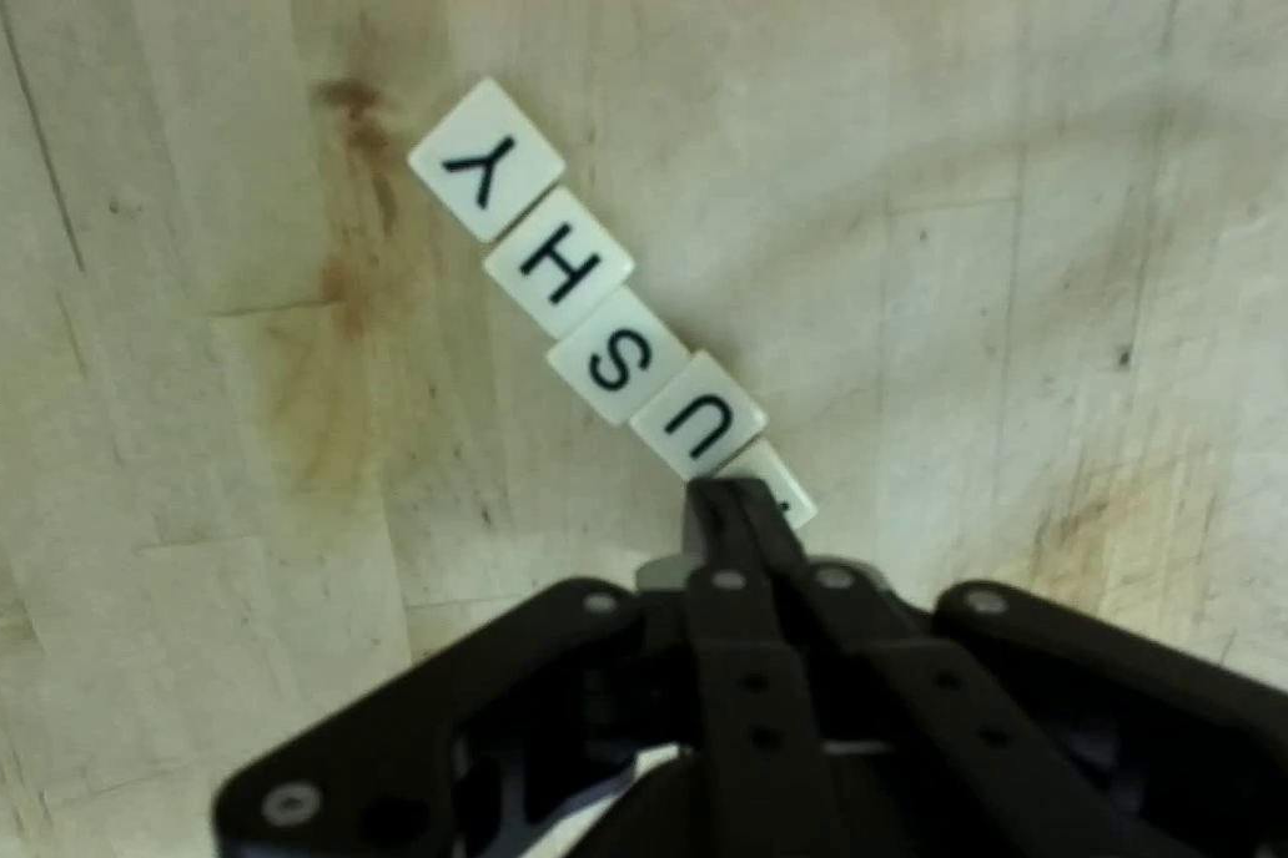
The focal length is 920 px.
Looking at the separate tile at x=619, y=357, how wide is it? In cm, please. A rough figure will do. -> 2
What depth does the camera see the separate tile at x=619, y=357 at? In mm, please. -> 158
